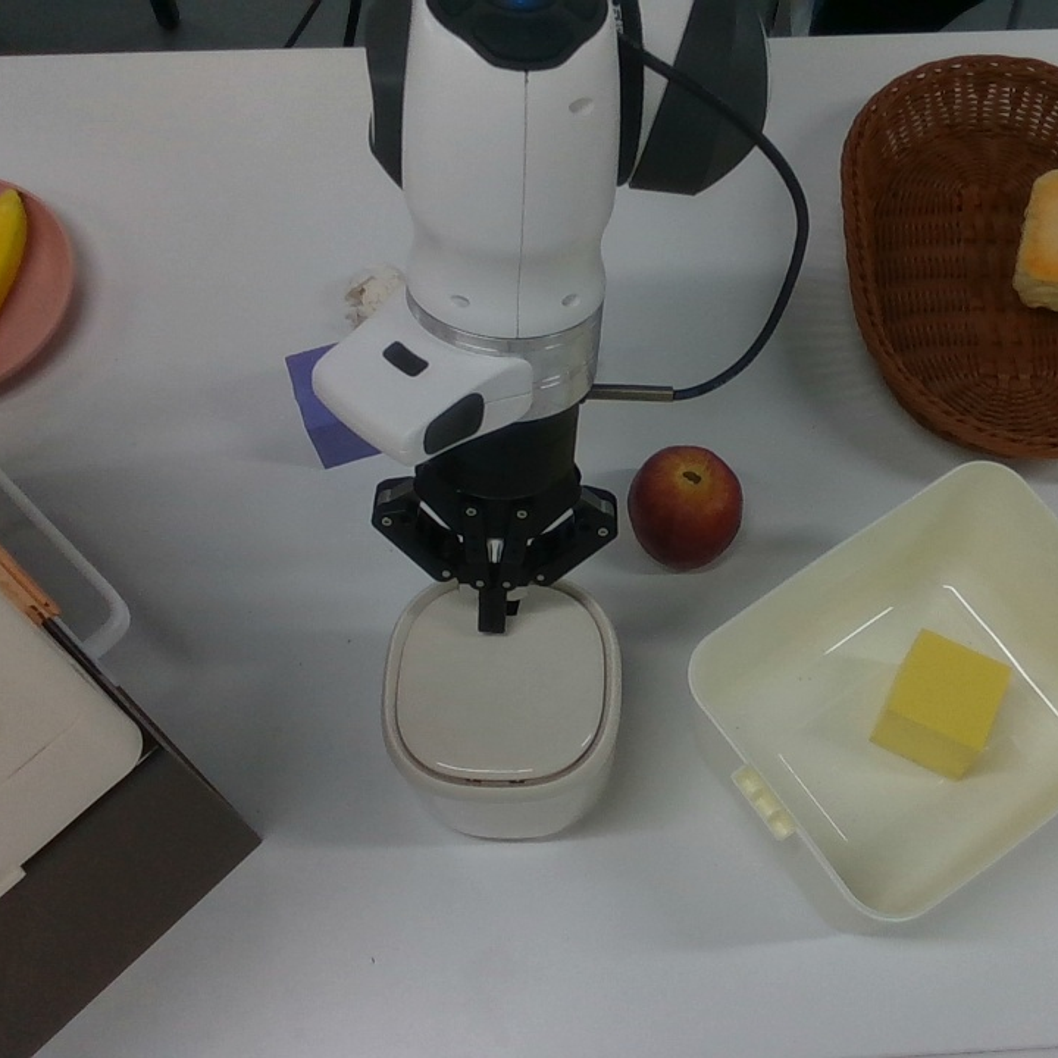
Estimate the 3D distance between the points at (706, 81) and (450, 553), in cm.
27.5
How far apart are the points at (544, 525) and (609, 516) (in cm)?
3.4
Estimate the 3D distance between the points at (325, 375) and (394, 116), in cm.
11.1
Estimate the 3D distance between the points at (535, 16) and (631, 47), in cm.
9.7
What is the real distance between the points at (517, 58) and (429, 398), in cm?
14.2
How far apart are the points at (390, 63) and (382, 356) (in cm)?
11.9
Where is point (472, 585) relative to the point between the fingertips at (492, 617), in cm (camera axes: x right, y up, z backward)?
-0.7, 2.0, 3.9
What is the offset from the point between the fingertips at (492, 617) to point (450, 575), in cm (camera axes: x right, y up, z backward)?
-1.8, 2.6, 4.4
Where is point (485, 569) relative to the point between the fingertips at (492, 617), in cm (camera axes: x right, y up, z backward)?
0.1, 2.9, 4.7
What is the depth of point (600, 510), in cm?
67.3
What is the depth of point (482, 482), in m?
0.612
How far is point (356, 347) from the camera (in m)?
0.558
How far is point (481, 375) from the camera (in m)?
0.544
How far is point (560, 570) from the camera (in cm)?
69.3
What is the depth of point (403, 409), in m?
0.538
